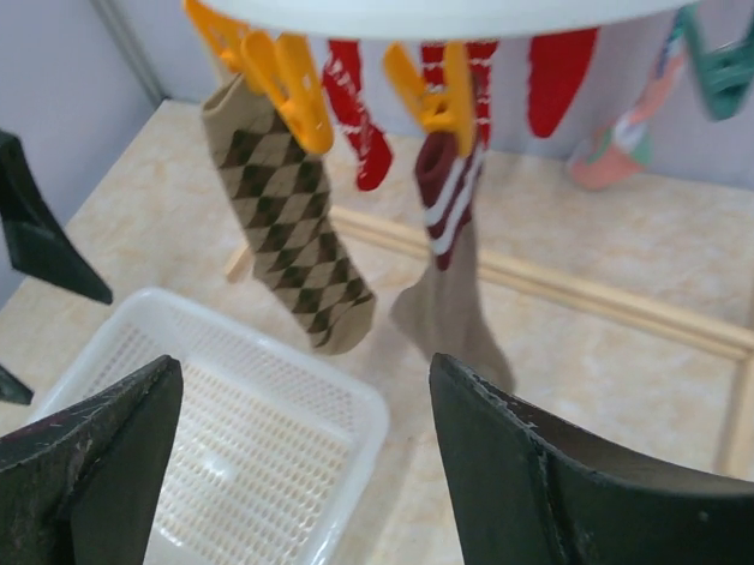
When painting this scene from back to front, would the teal clip @ 726,66 be painted after the red sock @ 341,74?
yes
To carry something from the red sock @ 341,74 over to the teal clip @ 726,66, which direction in the camera image does the arm travel, right or left?
right
The teal clip @ 726,66 never gets reached by a sideways scan starting at the image centre if the scan goes which way, right or left?
left
